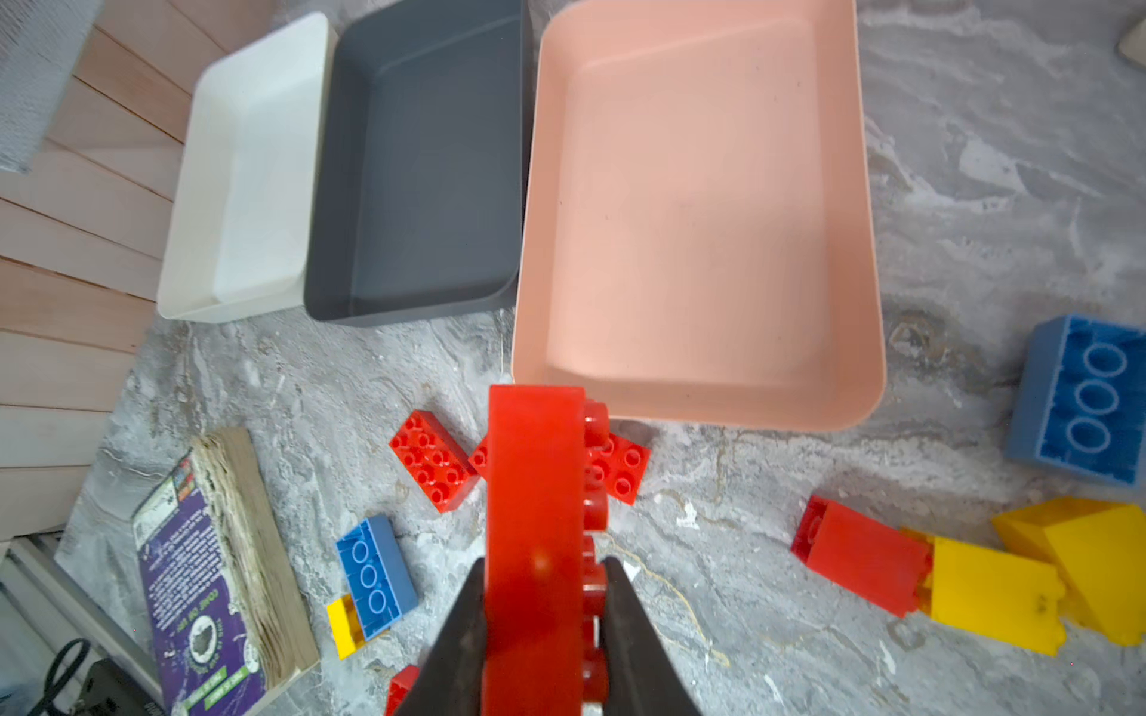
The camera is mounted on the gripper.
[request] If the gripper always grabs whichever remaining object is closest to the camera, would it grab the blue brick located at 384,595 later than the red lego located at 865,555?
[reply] yes
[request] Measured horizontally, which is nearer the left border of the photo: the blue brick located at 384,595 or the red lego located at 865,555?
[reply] the blue brick
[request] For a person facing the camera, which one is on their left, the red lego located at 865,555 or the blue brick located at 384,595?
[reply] the red lego
